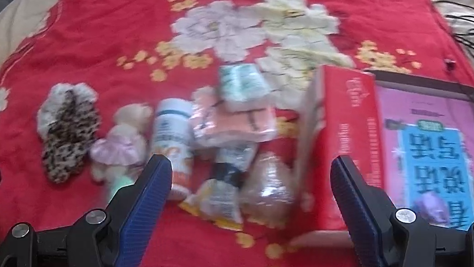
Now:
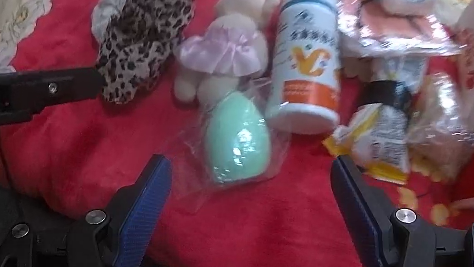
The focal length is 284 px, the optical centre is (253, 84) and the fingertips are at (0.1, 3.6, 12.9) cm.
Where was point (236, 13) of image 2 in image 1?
[124, 123]
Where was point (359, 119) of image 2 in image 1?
[202, 189]
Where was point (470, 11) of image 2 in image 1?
[305, 97]
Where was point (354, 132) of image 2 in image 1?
[199, 198]
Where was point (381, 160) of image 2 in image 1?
[220, 215]
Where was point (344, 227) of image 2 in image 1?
[196, 257]
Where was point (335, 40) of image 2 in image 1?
[186, 139]
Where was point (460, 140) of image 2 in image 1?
[278, 200]
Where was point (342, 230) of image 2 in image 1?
[194, 259]
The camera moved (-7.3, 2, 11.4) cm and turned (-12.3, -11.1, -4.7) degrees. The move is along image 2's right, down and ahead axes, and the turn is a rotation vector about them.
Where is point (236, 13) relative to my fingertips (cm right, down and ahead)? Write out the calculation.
Same point in image 1: (124, 123)
Lens distortion: too large to triangulate
Estimated depth ≈ 20.5 cm
Right of the camera ≈ -1.3 cm
Down from the camera ≈ -5.3 cm
Offset = (right, down, depth) - fingertips = (-1.3, -5.3, 20.5) - (0.1, 3.6, 12.9) = (-1.4, -8.9, 7.6) cm
Between the fingers? no
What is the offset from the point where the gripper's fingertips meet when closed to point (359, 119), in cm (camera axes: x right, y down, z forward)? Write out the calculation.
Same point in image 1: (202, 189)
Lens distortion: too large to triangulate
Estimated depth ≈ 17.8 cm
Right of the camera ≈ 7.0 cm
Down from the camera ≈ 2.3 cm
Offset = (right, down, depth) - fingertips = (7.0, 2.3, 17.8) - (0.1, 3.6, 12.9) = (6.9, -1.3, 4.9) cm
Between the fingers? no
